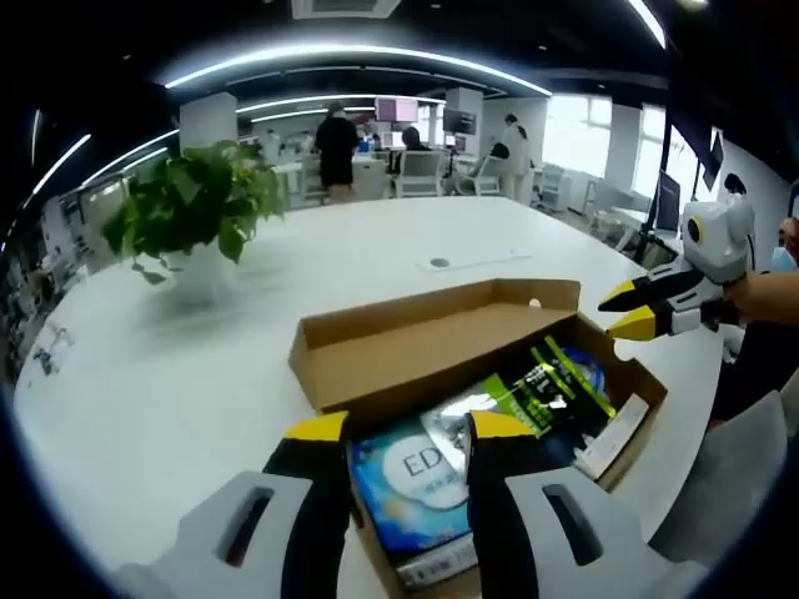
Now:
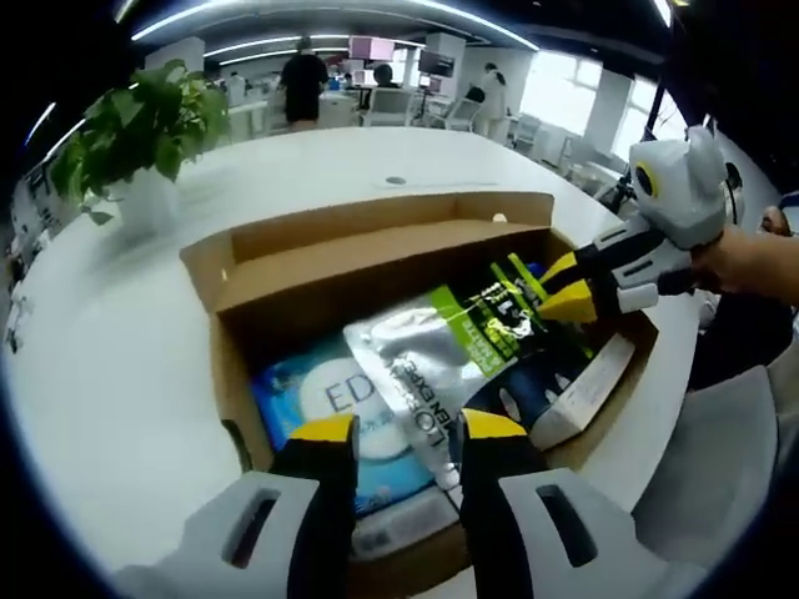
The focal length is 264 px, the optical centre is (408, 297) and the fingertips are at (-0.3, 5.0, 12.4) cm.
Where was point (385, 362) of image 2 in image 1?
[450, 436]
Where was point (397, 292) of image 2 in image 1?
[458, 380]
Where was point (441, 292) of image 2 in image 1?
[492, 379]
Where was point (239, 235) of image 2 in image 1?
[310, 323]
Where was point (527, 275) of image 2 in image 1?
[561, 355]
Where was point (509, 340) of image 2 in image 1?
[545, 413]
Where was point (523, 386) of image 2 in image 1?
[555, 447]
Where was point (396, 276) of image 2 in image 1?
[457, 368]
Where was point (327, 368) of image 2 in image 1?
[404, 444]
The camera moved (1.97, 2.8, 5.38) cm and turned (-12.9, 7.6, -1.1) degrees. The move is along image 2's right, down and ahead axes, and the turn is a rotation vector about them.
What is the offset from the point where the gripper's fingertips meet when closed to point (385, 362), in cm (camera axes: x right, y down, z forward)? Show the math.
Match in image 1: (450, 436)
Lens distortion: too large to triangulate
Estimated depth ≈ 16.1 cm
Right of the camera ≈ -1.5 cm
Down from the camera ≈ 4.1 cm
Offset = (right, down, depth) - fingertips = (-1.5, 4.1, 16.1) - (-0.3, 5.0, 12.4) = (-1.2, -0.9, 3.7) cm
Between the fingers? no
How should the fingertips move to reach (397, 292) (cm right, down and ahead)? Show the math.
Match in image 1: (458, 380)
Lens distortion: too large to triangulate
Estimated depth ≈ 17.9 cm
Right of the camera = (x - centre x) × depth / focal length = (397 - 408) × 17.9 / 264 = -0.7 cm
Down from the camera = (y - centre y) × depth / focal length = (292 - 297) × 17.9 / 264 = -0.3 cm
Offset = (right, down, depth) - fingertips = (-0.7, -0.3, 17.9) - (-0.3, 5.0, 12.4) = (-0.4, -5.3, 5.5) cm
Between the fingers? no
